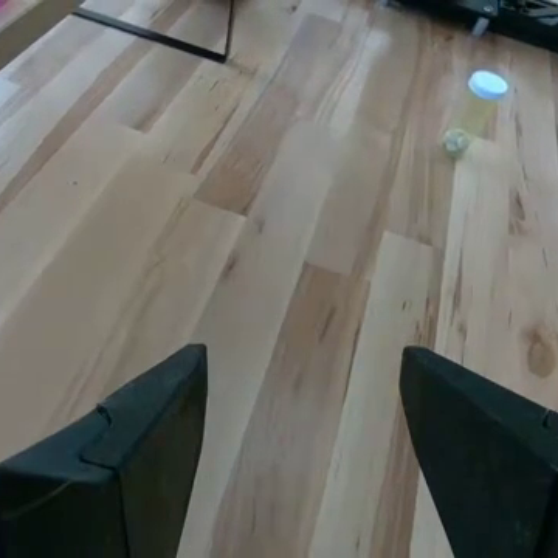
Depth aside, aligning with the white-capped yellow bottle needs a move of 5.6 in right and 2.6 in up.
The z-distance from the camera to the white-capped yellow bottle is 13.8 in.
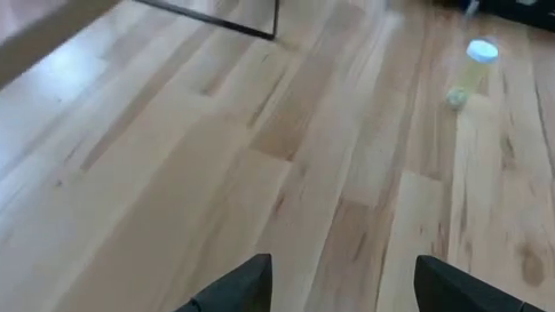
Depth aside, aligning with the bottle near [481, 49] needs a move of 5.3 in right and 3.0 in up.
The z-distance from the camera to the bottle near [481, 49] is 12.8 in.
